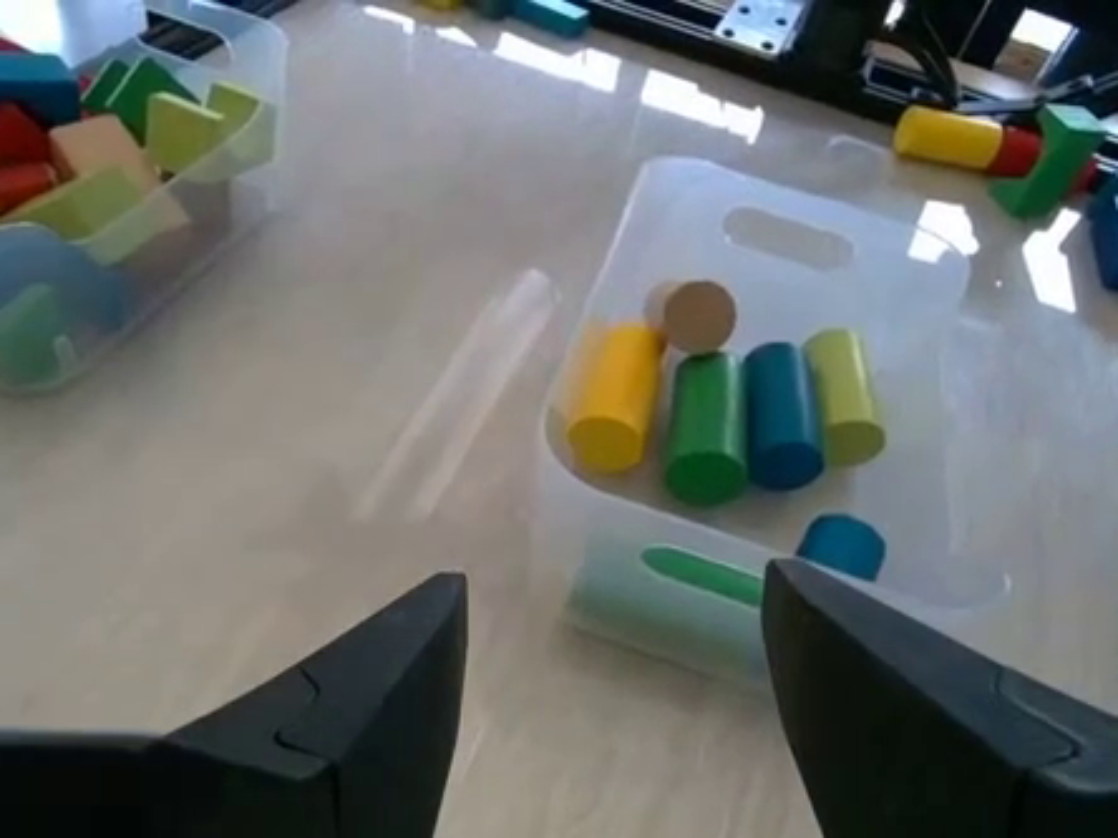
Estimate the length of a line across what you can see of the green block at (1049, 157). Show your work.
Real size ≈ 8.0 cm
Endpoints: (1011, 215), (1083, 109)
Apparent size = √((1083 − 1011)² + (215 − 109)²) = 128 px
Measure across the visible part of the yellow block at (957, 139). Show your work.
Real size ≈ 6.7 cm
Endpoints: (896, 127), (997, 148)
Apparent size = √((997 − 896)² + (148 − 127)²) = 103 px
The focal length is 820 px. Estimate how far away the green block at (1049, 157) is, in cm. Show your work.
Depth = focal length × real size / apparent size = 820 × 8.0 / 128 = 51.2 cm
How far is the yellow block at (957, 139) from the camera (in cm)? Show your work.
Depth = focal length × real size / apparent size = 820 × 6.7 / 103 = 53.3 cm
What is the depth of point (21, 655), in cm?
24.9
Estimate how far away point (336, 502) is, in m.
0.304
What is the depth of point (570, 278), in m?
0.412
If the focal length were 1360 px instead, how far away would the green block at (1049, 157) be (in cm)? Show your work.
Depth = focal length × real size / apparent size = 1360 × 8.0 / 128 = 85.0 cm
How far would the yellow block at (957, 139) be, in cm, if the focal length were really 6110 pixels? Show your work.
Depth = focal length × real size / apparent size = 6110 × 6.7 / 103 = 397.4 cm
